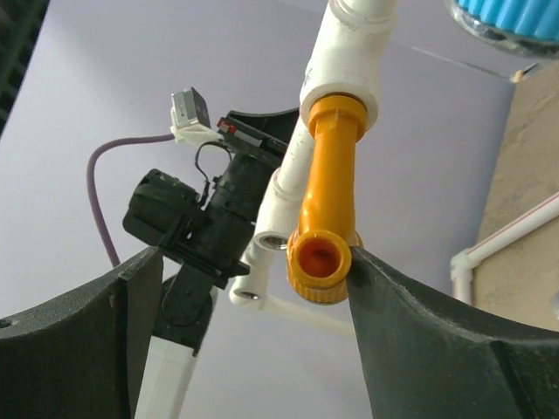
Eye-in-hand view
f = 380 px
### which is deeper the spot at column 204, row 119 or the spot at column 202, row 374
the spot at column 202, row 374

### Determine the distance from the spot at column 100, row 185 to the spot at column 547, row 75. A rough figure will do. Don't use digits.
thirty-two inches

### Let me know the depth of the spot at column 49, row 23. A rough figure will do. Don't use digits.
twenty-eight inches

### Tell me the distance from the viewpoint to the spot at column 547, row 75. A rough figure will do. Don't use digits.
twenty-six inches

